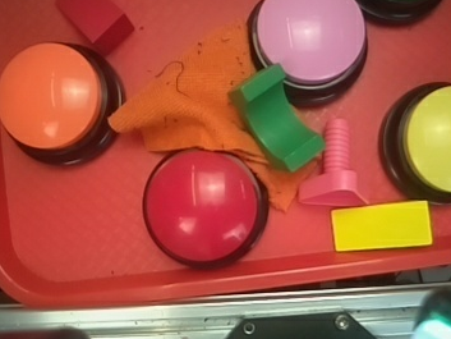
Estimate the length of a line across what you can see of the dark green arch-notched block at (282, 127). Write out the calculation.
True size ≈ 6.2 cm
Edges: (251, 75), (304, 164)
Size in the image = √((304 − 251)² + (164 − 75)²) = 104 px
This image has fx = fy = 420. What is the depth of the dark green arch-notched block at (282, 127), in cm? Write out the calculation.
Depth = focal length × true size ÷ size in the image = 420 × 6.2 ÷ 104 = 25.0 cm
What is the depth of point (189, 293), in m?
0.286
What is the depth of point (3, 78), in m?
0.271
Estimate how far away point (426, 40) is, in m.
0.311
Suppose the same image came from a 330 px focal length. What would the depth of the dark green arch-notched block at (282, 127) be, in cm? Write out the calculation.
Depth = focal length × true size ÷ size in the image = 330 × 6.2 ÷ 104 = 19.7 cm
